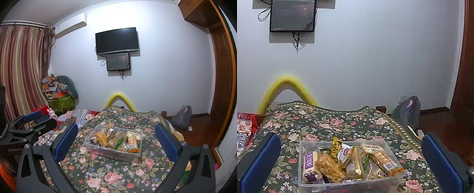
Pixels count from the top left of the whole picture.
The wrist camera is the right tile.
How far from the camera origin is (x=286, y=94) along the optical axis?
1524 mm

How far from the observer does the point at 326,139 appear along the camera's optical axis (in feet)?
1.986

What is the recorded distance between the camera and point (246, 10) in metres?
1.132

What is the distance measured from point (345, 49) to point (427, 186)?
137.3cm

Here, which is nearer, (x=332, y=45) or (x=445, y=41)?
(x=332, y=45)

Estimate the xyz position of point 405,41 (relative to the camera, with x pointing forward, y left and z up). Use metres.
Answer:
(1.713, -0.544, 0.582)

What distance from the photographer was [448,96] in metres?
2.244

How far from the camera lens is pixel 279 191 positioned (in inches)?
13.60

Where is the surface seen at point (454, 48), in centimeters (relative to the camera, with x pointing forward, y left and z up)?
(197.8, -136.3, 62.4)

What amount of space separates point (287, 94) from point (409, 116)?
1.199m

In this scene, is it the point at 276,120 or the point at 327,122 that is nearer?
the point at 276,120

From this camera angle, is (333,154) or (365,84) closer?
(333,154)

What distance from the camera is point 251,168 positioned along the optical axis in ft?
0.237

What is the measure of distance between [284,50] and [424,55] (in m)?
1.520

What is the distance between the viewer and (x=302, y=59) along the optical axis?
4.803 feet

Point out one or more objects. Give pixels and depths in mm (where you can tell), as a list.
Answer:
- yellow peanut bar (328, 168): 355 mm
- orange-gold bar (386, 162): 393 mm
- purple packet (309, 162): 385 mm
- clear plastic box (351, 192)

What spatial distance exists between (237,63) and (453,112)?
266.5 cm

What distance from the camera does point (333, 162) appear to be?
376 millimetres
